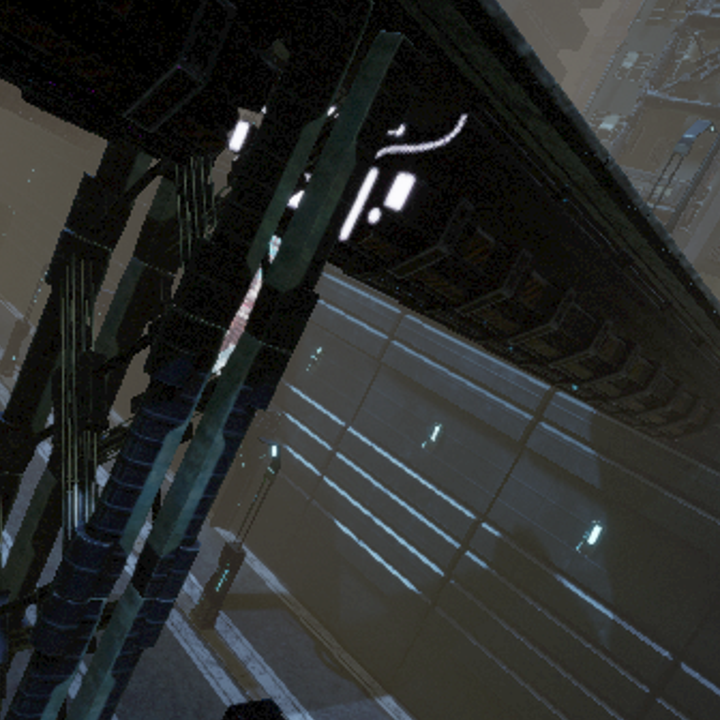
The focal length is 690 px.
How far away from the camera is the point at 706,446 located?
15.6 meters

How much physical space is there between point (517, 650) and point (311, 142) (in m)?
14.9

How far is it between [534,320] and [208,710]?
38.5 feet

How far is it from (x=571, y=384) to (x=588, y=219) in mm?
3197

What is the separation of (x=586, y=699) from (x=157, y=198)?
14.6 m

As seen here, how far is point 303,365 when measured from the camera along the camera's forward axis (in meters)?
25.1

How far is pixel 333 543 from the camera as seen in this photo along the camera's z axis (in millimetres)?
21779

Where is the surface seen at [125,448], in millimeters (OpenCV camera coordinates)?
(-2196, 863, 6361)

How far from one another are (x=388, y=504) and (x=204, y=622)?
21.3ft

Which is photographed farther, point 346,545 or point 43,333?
point 346,545

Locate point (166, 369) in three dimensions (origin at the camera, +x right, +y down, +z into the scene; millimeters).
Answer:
(-1735, 123, 6187)

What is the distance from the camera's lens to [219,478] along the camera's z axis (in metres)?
7.08

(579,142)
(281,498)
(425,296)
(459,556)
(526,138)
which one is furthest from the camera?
(281,498)

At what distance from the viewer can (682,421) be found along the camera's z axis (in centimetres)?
1401

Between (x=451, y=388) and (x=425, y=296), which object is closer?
(x=425, y=296)

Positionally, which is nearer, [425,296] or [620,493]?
[425,296]

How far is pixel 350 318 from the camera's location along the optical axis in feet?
78.5

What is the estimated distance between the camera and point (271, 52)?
27.5 ft

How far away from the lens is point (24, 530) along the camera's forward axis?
891 centimetres

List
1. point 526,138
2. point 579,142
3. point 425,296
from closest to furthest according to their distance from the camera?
point 579,142
point 526,138
point 425,296

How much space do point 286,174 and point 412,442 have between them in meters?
15.6

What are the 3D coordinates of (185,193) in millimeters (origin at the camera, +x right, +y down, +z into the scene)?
(-1619, -1484, 6653)

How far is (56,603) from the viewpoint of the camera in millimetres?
6375
